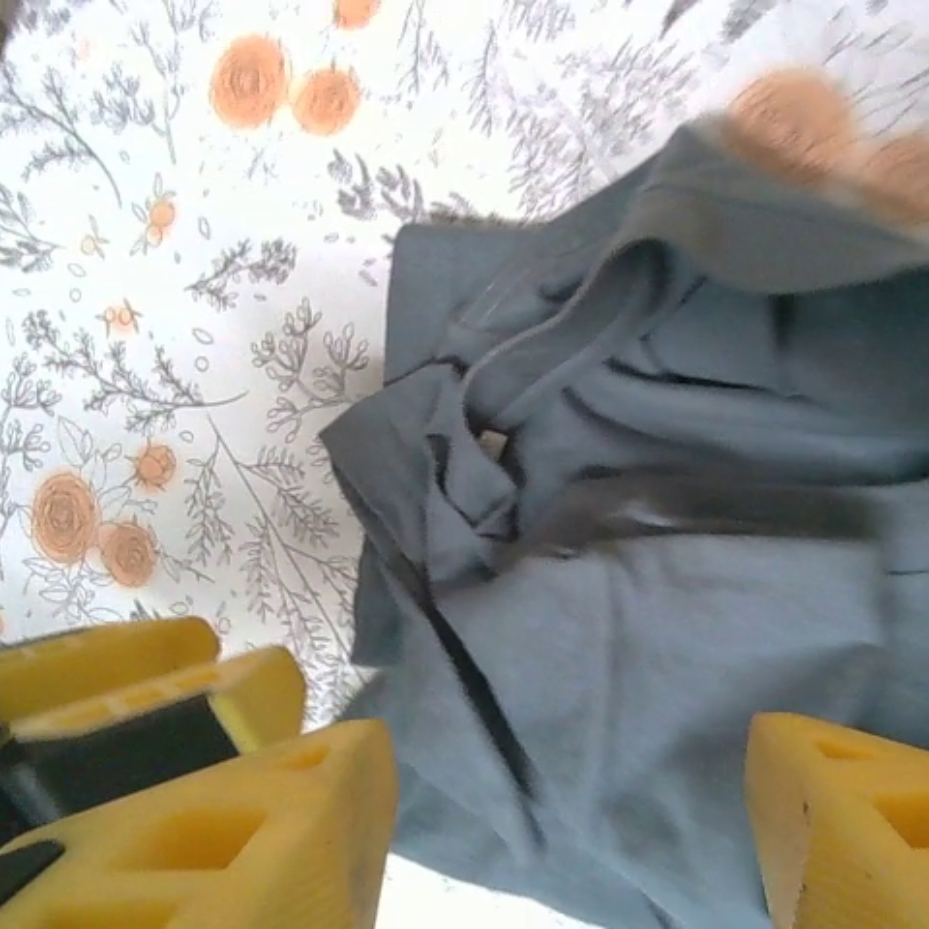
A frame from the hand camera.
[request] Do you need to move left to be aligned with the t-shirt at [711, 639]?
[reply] no
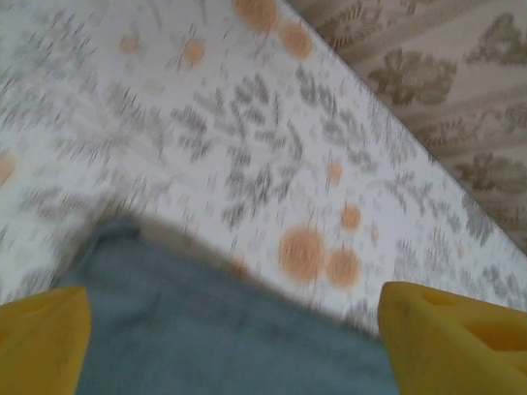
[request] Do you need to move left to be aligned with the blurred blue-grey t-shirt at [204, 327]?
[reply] yes
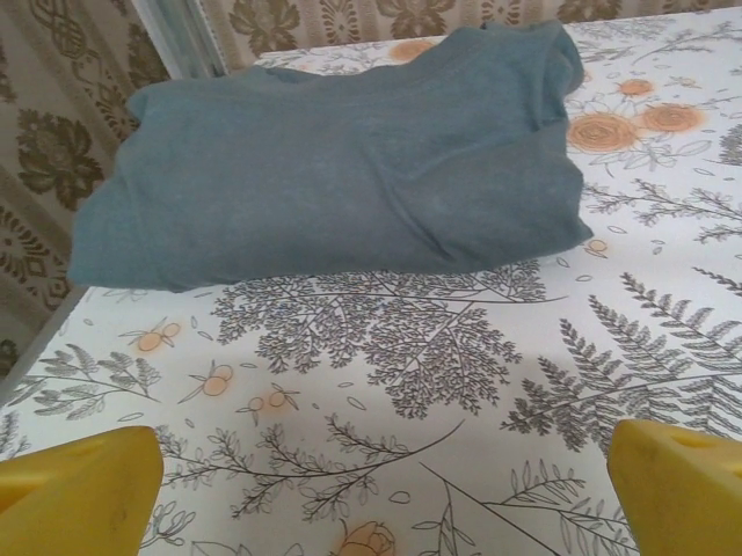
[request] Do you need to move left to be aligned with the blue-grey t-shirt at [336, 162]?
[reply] yes
